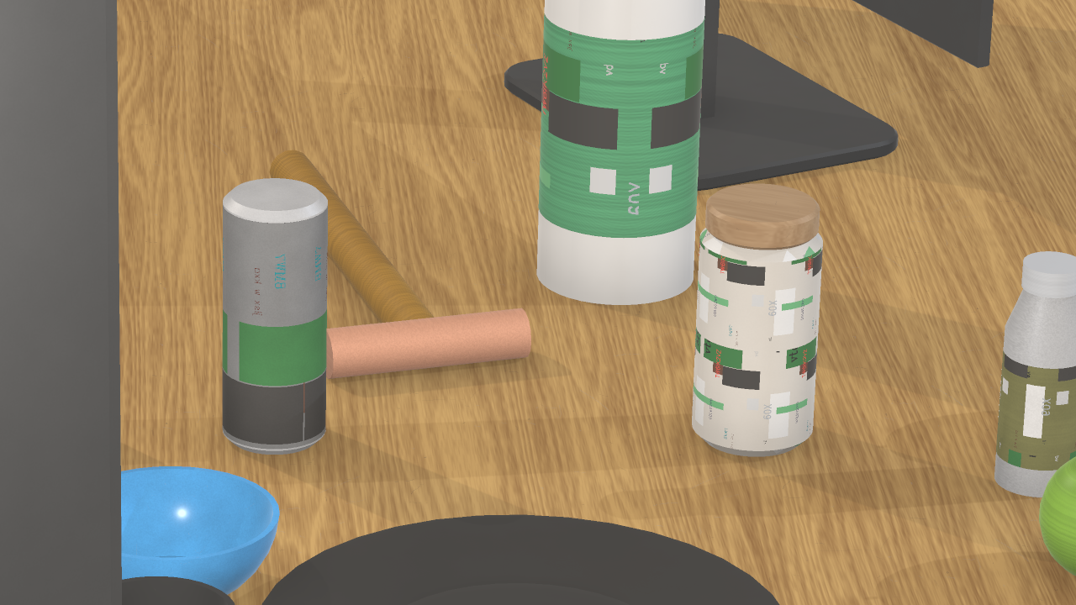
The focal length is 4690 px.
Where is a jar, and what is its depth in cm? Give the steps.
Position in the image: (757, 320)
Opposite edges: (751, 456), (763, 184)
Span in pixels = sqrt((763 - 751)^2 + (456 - 184)^2) = 272 px
True span: about 13.9 cm
Distance from the camera = focal length * true span / span in pixels = 4690 * 13.9 / 272 = 239.7 cm
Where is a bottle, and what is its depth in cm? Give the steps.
Position in the image: (1038, 377)
Opposite edges: (1033, 496), (1048, 251)
Span in pixels = sqrt((1048 - 1033)^2 + (496 - 251)^2) = 245 px
True span: about 12.5 cm
Distance from the camera = focal length * true span / span in pixels = 4690 * 12.5 / 245 = 239.3 cm
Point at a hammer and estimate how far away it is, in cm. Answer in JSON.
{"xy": [398, 304], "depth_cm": 251.8}
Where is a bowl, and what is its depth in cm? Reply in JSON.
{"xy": [195, 525], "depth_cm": 227.6}
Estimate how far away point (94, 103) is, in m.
1.831
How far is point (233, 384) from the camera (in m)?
2.383
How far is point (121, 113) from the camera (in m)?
2.844
